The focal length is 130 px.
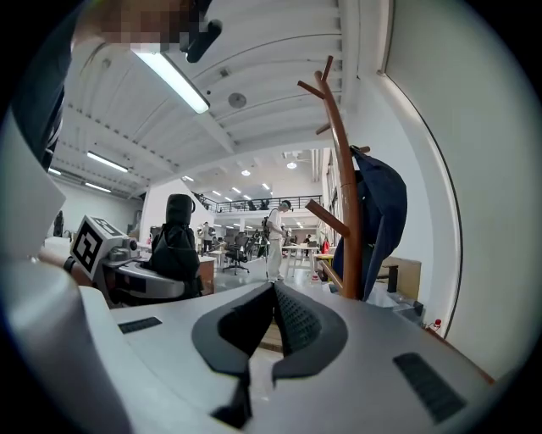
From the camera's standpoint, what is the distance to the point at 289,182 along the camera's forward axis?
469.1 centimetres

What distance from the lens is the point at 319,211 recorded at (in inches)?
7.93

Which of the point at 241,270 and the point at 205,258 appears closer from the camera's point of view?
the point at 205,258

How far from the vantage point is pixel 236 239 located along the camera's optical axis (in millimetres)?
3738

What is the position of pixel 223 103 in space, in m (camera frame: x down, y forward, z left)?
(-1.688, 1.468, 0.726)

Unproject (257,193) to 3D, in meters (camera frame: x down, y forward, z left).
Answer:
(-0.830, 4.380, 0.524)

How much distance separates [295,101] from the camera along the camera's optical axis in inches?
57.48

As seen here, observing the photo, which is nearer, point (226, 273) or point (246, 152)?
point (246, 152)

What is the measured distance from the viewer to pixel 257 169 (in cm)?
410.4

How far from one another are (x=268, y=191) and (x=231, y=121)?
9.053ft

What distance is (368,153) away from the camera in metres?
1.12

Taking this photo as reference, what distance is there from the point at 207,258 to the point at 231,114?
8.542ft

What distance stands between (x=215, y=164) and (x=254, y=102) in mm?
1569

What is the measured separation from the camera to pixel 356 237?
0.665 feet

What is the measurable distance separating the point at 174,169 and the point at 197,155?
3.380ft

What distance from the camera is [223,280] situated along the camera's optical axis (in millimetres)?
2587

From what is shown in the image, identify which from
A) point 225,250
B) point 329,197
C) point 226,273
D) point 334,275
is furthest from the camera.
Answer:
point 329,197

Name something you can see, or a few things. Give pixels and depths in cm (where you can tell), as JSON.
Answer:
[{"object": "stand", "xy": [346, 213], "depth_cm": 22.2}, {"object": "umbrella", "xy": [175, 247]}]
